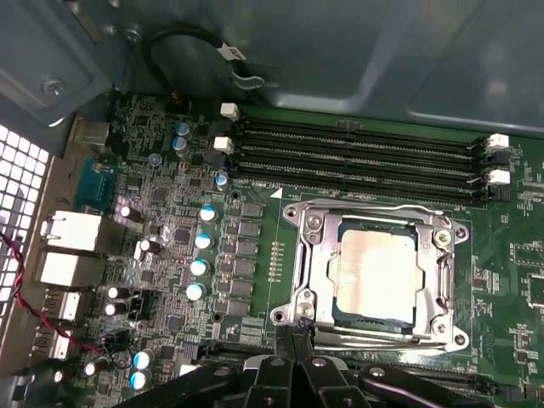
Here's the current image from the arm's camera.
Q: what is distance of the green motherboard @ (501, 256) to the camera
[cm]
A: 18.4
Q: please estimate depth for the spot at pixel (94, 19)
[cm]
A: 13.1
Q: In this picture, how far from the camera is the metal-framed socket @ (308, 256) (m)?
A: 0.179
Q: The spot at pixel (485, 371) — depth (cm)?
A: 17.1
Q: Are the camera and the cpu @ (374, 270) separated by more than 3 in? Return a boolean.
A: True
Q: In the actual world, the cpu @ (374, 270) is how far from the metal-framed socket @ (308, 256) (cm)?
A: 3.5
